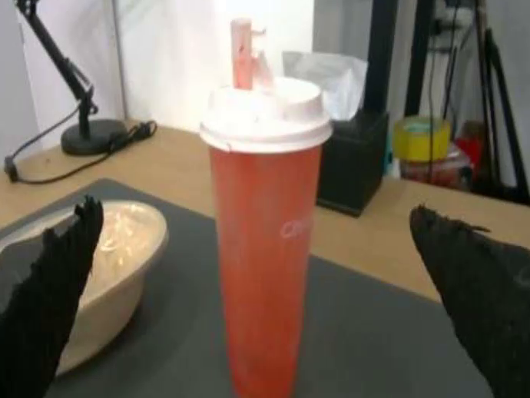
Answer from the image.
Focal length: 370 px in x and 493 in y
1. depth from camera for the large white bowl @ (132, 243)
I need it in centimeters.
approximately 41.7 cm
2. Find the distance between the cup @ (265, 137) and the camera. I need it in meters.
approximately 0.216 m
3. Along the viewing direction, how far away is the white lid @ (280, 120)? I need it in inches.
approximately 8.8 in
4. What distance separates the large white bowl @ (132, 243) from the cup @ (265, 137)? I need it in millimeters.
approximately 244 mm
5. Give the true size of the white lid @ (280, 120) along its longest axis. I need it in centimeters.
approximately 7.7 cm
